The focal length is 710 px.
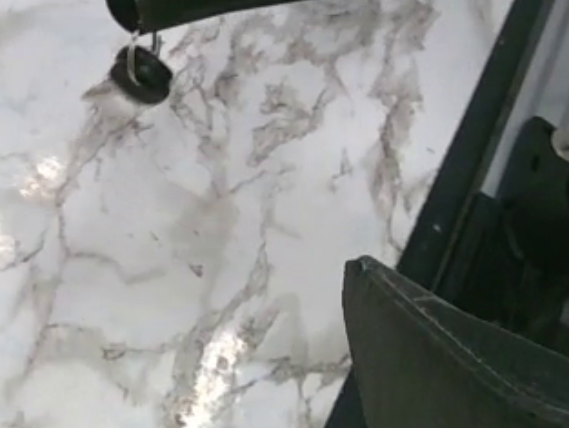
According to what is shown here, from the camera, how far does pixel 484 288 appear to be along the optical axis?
494 mm

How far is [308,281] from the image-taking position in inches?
17.43

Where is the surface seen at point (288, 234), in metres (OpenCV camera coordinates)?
(0.001, 0.012, 0.448)

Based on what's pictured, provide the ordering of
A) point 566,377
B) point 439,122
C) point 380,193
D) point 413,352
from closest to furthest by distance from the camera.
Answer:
point 566,377
point 413,352
point 380,193
point 439,122

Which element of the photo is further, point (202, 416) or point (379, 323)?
point (202, 416)

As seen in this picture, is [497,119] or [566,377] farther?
[497,119]

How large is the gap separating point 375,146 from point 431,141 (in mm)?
50

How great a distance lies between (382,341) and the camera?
128 millimetres

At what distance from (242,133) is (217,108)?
0.023 m

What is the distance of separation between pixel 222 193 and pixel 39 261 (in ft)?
0.395

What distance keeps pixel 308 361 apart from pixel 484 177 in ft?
0.669

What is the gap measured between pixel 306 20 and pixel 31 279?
0.274 meters

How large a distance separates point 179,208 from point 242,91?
9.8cm

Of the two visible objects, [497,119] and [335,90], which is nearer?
[335,90]

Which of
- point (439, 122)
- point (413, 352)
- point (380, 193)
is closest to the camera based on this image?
point (413, 352)

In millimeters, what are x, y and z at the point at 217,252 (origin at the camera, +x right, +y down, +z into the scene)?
(-40, 22, 422)

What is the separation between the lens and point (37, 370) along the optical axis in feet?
1.156

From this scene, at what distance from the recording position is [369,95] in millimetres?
518

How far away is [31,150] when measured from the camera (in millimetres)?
390

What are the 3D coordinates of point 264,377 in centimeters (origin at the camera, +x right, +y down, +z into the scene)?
(-1.2, 9.2, 40.8)

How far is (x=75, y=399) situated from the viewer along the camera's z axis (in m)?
0.356

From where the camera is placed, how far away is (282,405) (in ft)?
1.339

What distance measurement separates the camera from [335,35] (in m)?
0.524
